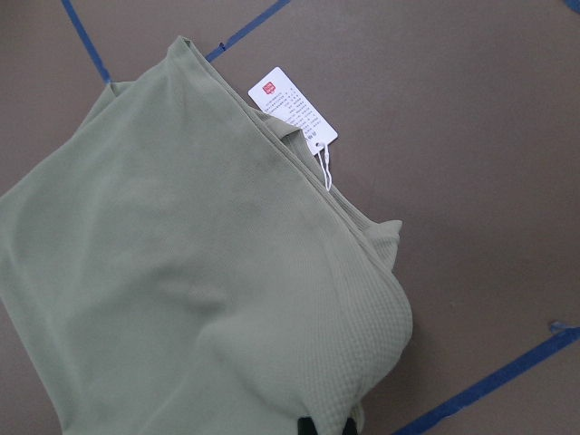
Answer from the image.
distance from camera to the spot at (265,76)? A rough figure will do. 16 in
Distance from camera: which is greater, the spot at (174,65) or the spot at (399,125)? the spot at (174,65)
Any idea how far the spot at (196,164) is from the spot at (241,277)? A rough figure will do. 5 in
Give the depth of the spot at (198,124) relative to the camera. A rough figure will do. 16 in
